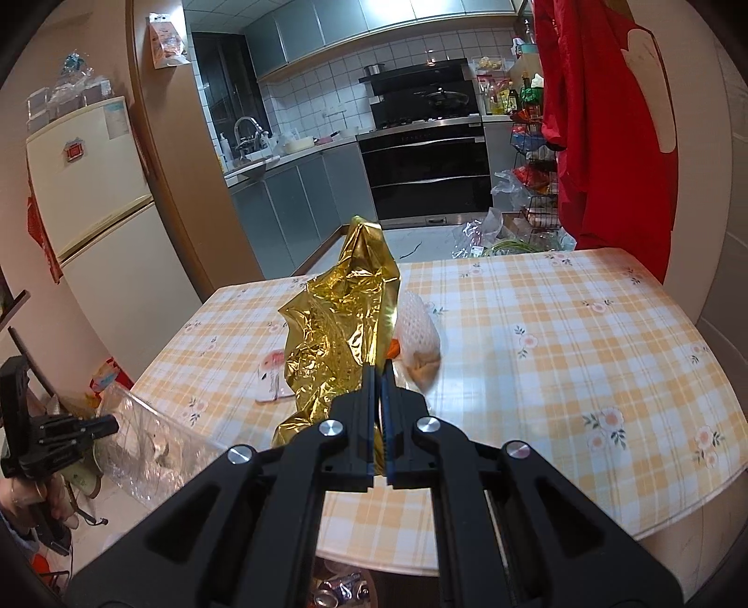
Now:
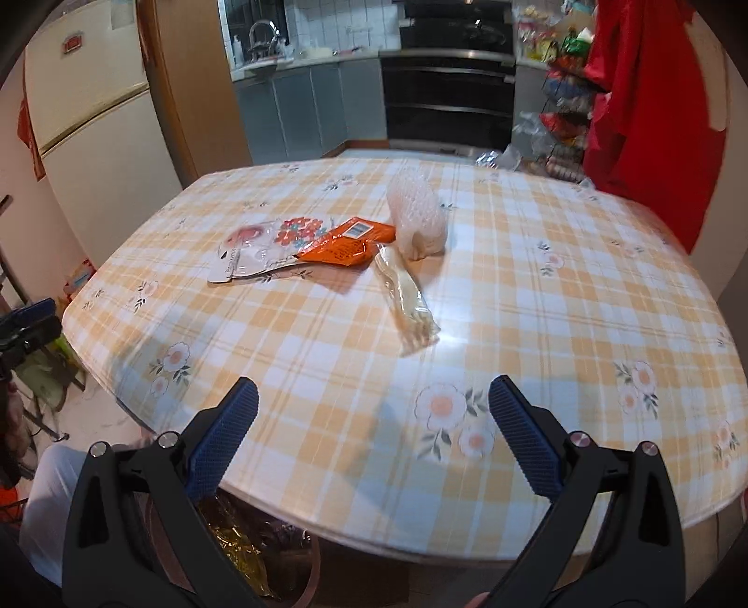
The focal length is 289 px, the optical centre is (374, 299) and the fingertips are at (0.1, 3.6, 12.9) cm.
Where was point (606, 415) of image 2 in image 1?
[576, 457]
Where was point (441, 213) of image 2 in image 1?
[433, 329]
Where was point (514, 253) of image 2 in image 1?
[496, 345]
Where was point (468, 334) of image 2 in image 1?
[463, 421]
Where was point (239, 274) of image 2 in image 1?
[282, 394]
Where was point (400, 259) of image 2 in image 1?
[406, 371]
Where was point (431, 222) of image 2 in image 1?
[425, 342]
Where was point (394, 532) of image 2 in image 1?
[426, 558]
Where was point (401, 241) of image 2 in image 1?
[405, 359]
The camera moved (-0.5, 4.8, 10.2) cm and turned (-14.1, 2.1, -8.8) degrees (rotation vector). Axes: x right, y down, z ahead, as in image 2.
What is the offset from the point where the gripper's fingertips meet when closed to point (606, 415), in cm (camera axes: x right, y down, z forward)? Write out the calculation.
In image 1: (576, 457)
Lens distortion: too large to triangulate
Depth ≈ 16.7 cm
Right of the camera ≈ 19.2 cm
Down from the camera ≈ 9.6 cm
Offset = (right, down, depth) − fingertips = (19.2, 9.6, 16.7) − (0.1, 3.6, 12.9) = (19.1, 6.0, 3.8) cm
Is that point where the fingertips would close? no
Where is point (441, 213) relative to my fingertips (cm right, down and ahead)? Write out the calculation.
In image 1: (433, 329)
Lens distortion: too large to triangulate
Depth ≈ 29.2 cm
Right of the camera ≈ 7.1 cm
Down from the camera ≈ -9.2 cm
Offset = (right, down, depth) − fingertips = (7.1, -9.2, 29.2) − (0.1, 3.6, 12.9) = (7.0, -12.8, 16.3) cm
Is that point where the fingertips would close? no
